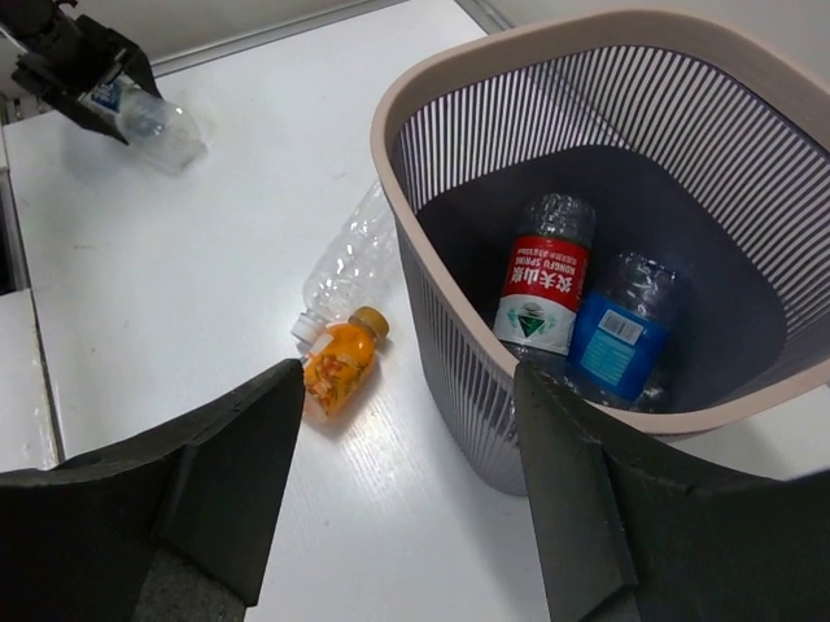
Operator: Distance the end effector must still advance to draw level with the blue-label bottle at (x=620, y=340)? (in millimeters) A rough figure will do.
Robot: 157
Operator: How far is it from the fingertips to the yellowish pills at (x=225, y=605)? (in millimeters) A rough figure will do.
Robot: not found
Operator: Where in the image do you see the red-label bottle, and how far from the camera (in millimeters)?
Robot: (x=542, y=279), 403 mm
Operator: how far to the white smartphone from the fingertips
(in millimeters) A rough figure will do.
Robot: not in frame
